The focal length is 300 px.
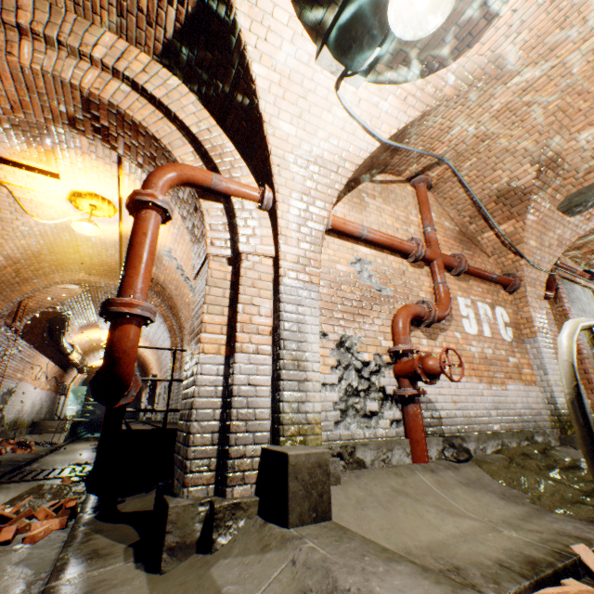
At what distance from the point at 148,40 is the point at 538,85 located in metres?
4.65

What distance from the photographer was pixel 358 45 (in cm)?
288

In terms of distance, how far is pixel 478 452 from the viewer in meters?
3.73

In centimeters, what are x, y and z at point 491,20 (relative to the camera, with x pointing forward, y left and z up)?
(300, -197, 279)

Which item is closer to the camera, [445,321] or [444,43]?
[444,43]

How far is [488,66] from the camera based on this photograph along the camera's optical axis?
3.44 meters

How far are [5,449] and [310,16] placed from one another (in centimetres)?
1168

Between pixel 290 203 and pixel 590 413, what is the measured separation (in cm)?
702

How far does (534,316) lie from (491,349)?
1.39 metres

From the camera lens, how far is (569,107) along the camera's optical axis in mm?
3963

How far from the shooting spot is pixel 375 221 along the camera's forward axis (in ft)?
14.5

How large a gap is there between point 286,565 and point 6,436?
13.1 m

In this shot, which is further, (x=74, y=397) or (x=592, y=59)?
(x=74, y=397)

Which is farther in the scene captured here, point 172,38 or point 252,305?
point 172,38

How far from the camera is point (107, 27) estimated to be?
3.12 m

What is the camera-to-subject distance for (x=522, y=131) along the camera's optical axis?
429 centimetres

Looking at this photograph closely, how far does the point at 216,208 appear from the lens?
10.5ft

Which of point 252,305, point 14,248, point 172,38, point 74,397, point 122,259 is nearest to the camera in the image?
point 252,305

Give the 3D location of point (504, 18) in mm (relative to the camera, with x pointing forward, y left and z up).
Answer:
(2998, -2094, 2815)

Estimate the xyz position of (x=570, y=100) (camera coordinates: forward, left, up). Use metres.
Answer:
(3.89, -3.58, 2.57)

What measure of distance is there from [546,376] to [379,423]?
3.77 meters

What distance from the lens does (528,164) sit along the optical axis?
4641mm

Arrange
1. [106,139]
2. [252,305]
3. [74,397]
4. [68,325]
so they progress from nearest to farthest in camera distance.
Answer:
[252,305] → [106,139] → [68,325] → [74,397]
